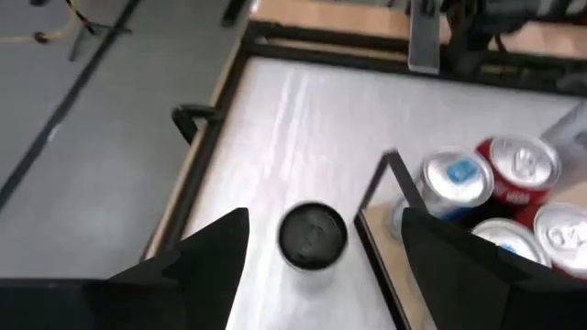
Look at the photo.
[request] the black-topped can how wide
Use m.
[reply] 0.052 m
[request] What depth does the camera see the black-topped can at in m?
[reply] 0.226 m
